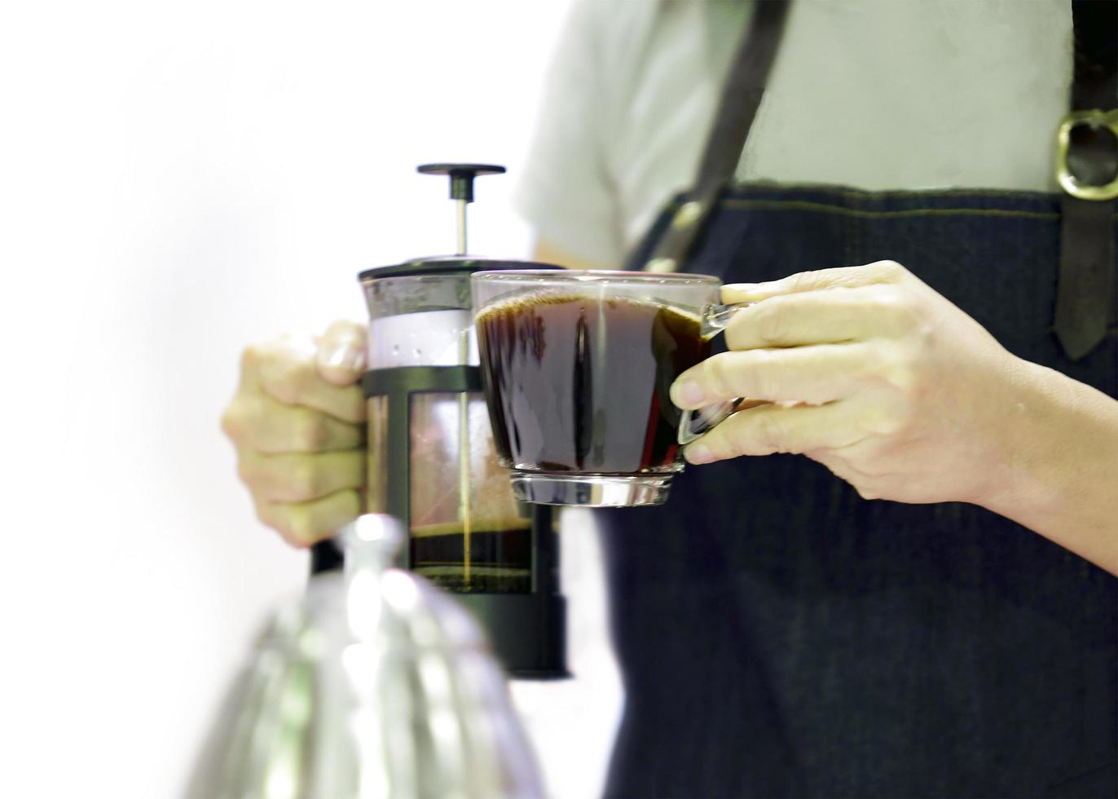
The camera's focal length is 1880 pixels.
Prompt: From the camera's point of view, is the black lid of french press at 447,267 more than 130 centimeters away? Write 1 for yes and 0 for no.
Response: 0

Prompt: Please give distance of the black plastic frame at 496,612 from the spot at 922,386. [centimetres] Tell me briefly.
Response: About 20.3 centimeters apart.

Prompt: Can you tell me which is farther away, the spot at 1032,265 or the french press at 455,450? Tell me briefly.
Response: The spot at 1032,265, I'd say.

Prompt: Along the viewing direction, how far away is the glass mug at 594,377? [centimetres] Tell me briefly.
Response: The camera is 74.1 centimeters from the glass mug at 594,377.

